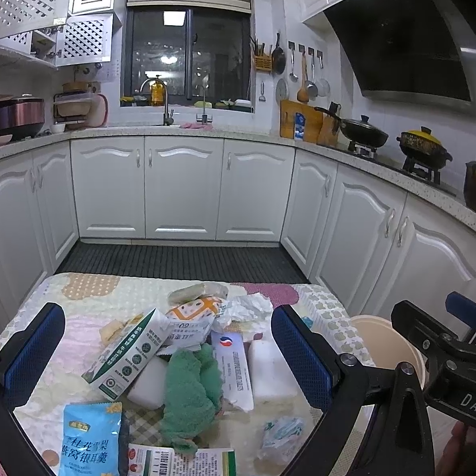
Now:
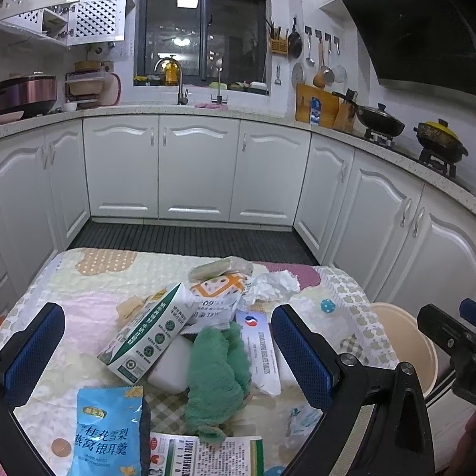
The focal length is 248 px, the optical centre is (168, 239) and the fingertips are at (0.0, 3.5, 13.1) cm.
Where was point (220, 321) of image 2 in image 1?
[193, 343]
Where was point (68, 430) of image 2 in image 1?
[56, 442]
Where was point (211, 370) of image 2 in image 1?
[183, 388]
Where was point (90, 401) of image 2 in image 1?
[75, 416]
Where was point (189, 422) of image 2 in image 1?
[165, 435]
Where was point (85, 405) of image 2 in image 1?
[71, 420]
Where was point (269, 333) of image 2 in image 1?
[244, 351]
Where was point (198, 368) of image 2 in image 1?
[171, 387]
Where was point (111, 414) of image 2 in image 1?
[94, 427]
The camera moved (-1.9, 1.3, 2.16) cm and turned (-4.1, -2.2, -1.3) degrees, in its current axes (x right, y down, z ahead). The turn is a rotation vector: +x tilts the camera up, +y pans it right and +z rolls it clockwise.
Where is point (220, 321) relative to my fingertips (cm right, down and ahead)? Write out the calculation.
In image 1: (193, 343)
Lens distortion: too large to triangulate
Depth ~ 23.8 cm
Right of the camera ~ 5.4 cm
Down from the camera ~ 8.4 cm
From the fingertips = (right, down, depth) - fingertips = (5.4, 8.4, 23.8) - (0.0, 3.5, 13.1) = (5.4, 4.9, 10.7) cm
Between the fingers? no
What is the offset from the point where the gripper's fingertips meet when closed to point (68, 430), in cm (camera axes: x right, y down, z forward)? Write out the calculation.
In image 1: (56, 442)
Lens distortion: too large to triangulate
Depth ~ 17.7 cm
Right of the camera ~ -10.0 cm
Down from the camera ~ 19.1 cm
From the fingertips = (right, down, depth) - fingertips = (-10.0, 19.1, 17.7) - (0.0, 3.5, 13.1) = (-10.0, 15.6, 4.6) cm
Between the fingers? no
